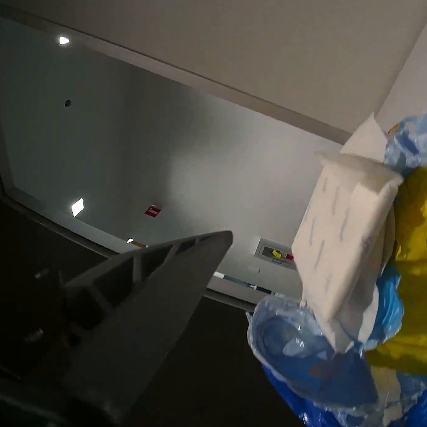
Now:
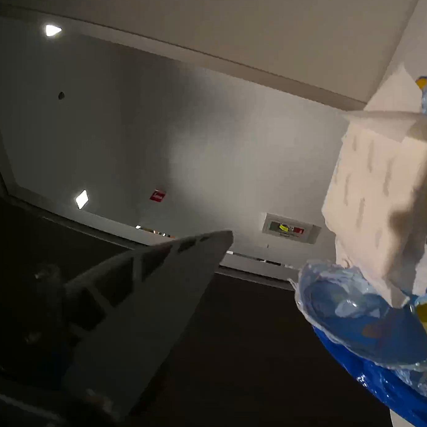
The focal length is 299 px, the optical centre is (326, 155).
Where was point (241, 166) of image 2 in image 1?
[239, 188]
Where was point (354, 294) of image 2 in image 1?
[305, 334]
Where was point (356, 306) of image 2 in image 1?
[303, 347]
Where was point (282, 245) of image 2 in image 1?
[274, 271]
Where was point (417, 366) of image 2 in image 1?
[354, 410]
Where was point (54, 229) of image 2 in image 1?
[46, 235]
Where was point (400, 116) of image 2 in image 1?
[361, 166]
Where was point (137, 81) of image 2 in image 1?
[144, 96]
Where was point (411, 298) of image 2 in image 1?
[356, 343]
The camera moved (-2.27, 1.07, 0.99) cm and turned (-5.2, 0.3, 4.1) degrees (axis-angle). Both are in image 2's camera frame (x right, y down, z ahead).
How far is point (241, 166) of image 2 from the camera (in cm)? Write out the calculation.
In image 1: (239, 188)
Lens distortion: small
With the camera's turn undone = (239, 188) rotated by (5.2, -0.3, -4.1) degrees = (239, 167)
Parallax in x = 239 − 241 = -2 px, too small to triangulate
Depth by eye ≈ 288.6 cm
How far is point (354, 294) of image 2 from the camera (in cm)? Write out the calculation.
In image 1: (305, 334)
Lens distortion: too large to triangulate
Depth by eye ≈ 16.8 cm
